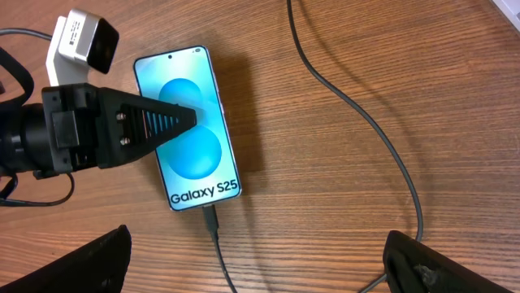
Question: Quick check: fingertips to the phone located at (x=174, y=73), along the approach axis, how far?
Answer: approximately 0.170 m

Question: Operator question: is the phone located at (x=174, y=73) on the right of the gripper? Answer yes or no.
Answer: no

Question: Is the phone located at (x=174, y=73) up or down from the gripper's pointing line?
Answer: up

